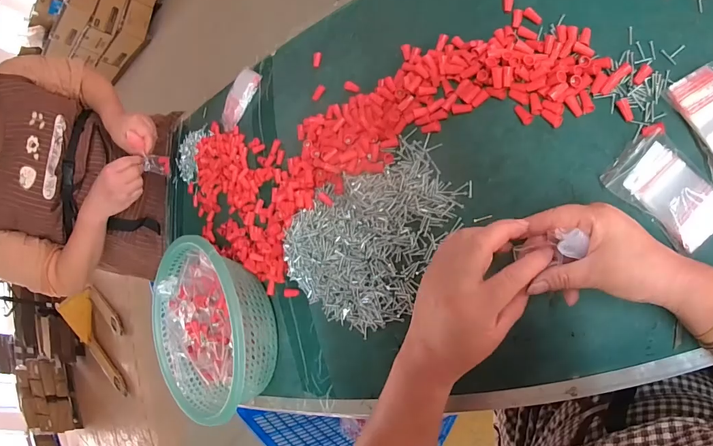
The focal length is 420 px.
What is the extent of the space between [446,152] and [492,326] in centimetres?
22.1

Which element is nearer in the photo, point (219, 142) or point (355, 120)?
point (355, 120)

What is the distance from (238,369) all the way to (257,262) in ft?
0.558

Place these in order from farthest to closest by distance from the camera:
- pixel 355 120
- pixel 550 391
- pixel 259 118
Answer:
pixel 259 118 → pixel 355 120 → pixel 550 391

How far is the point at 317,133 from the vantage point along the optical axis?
563mm

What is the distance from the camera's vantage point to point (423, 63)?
1.515 feet

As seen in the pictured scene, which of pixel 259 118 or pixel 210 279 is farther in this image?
pixel 259 118

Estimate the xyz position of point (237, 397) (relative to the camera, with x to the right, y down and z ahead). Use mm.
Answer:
(-165, 223, 495)

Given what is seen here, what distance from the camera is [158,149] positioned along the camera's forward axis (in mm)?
926

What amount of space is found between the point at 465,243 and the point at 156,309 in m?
0.587

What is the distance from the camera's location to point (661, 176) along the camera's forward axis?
0.291 meters

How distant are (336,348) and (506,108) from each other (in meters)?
0.352

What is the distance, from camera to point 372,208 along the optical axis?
18.94 inches

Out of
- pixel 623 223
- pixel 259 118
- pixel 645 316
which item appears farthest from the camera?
pixel 259 118

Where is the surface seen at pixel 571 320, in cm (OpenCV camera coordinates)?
(19.0, 9.5, 34.0)

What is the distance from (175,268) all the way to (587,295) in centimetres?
59.5

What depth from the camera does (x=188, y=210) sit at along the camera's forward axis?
0.795 meters

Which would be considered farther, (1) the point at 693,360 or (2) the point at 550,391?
(2) the point at 550,391

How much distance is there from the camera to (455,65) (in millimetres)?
430

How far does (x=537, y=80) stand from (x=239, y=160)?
49.2 cm

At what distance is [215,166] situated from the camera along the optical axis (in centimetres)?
72.7

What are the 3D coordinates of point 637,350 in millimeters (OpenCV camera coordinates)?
(241, 124, 301)

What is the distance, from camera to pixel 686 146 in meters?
0.281
